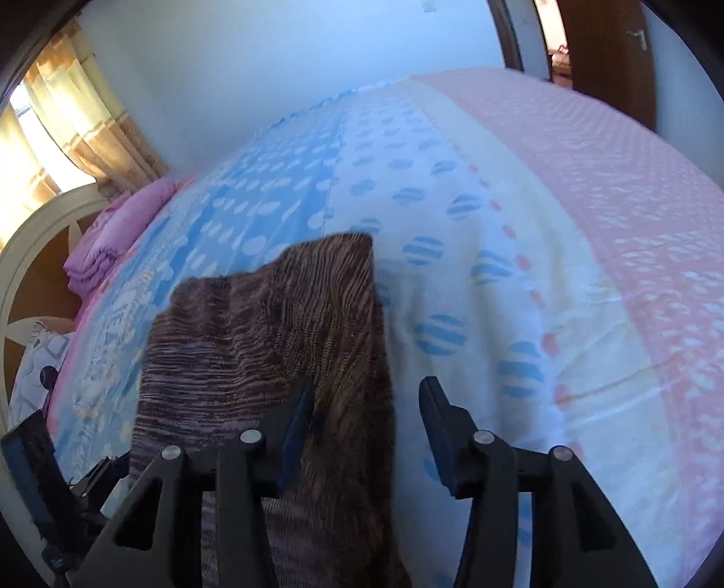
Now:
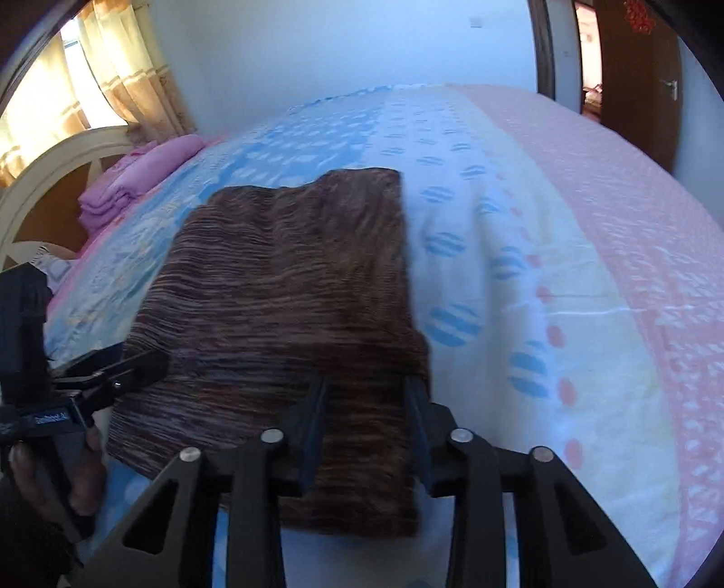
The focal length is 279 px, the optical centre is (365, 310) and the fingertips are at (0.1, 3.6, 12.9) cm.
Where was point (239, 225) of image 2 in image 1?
[197, 345]
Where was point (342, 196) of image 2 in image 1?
[300, 298]
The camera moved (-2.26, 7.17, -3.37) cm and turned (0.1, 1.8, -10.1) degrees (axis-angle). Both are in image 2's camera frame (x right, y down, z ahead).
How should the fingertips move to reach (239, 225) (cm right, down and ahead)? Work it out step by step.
Match in image 1: (197, 345)
Lens distortion: too large to triangulate
Estimated depth: about 19.9 cm
Right of the camera: about -10.0 cm
Down from the camera: about -6.8 cm
Offset = (right, down, depth) - fingertips = (-10.0, -6.8, 19.9) - (0.1, 3.6, 12.9) = (-10.1, -10.4, 7.0) cm
Would closing now pinch that exact spot? no
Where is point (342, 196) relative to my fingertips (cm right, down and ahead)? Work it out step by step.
Match in image 1: (300, 298)
Lens distortion: too large to triangulate
Estimated depth: about 20.2 cm
Right of the camera: about -1.7 cm
Down from the camera: about -8.8 cm
Offset = (right, down, depth) - fingertips = (-1.7, -8.8, 20.2) - (0.1, 3.6, 12.9) = (-1.8, -12.4, 7.3) cm
Would closing now pinch that exact spot? no
